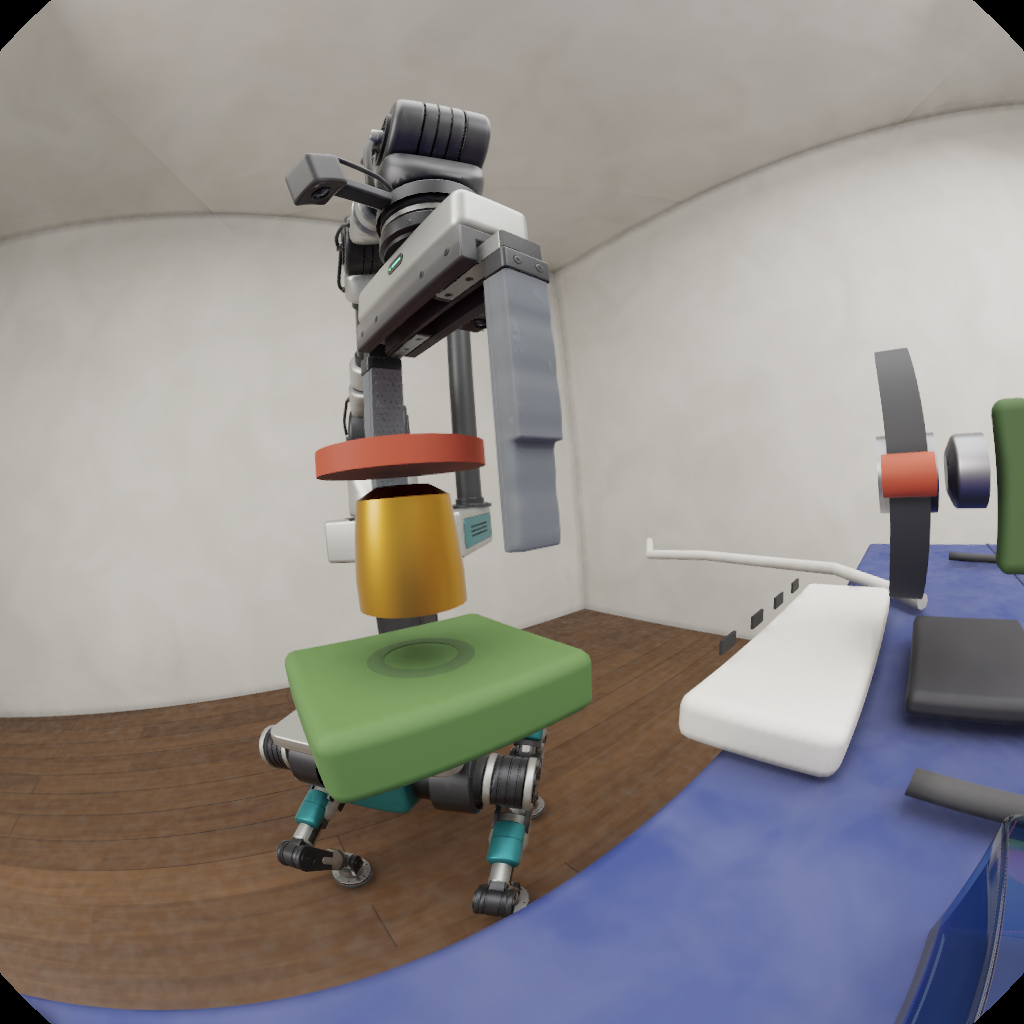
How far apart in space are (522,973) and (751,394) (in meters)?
2.275

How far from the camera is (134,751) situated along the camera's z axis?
965 mm

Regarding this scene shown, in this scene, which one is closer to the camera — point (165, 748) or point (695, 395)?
point (165, 748)

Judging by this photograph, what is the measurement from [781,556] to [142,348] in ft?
10.980

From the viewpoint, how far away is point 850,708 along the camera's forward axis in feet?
0.422

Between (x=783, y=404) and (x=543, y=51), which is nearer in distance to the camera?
(x=543, y=51)

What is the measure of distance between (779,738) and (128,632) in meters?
2.305

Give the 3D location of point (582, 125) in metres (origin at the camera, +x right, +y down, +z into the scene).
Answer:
(0.331, -1.813, 1.330)

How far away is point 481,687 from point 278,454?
2021mm

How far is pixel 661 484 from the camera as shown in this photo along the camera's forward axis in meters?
2.369

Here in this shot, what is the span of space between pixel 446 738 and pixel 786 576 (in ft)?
7.068

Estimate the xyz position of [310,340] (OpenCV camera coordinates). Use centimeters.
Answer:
(-105.7, -90.0, 187.7)

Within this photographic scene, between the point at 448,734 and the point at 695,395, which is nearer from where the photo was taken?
the point at 448,734

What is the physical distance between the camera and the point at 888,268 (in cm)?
109.1

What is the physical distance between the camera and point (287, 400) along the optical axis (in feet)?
5.978

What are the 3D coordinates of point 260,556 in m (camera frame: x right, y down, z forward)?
(-1.213, 0.215, 1.745)

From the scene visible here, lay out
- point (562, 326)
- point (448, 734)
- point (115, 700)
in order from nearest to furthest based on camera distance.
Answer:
point (448, 734) → point (115, 700) → point (562, 326)

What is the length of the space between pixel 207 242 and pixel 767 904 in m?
2.717

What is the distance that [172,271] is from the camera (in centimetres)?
137.9

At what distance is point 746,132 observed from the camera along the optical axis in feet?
3.920

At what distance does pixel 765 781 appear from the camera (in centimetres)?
13.2

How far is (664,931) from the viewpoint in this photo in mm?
73

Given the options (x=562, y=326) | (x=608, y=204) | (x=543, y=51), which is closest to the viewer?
(x=543, y=51)
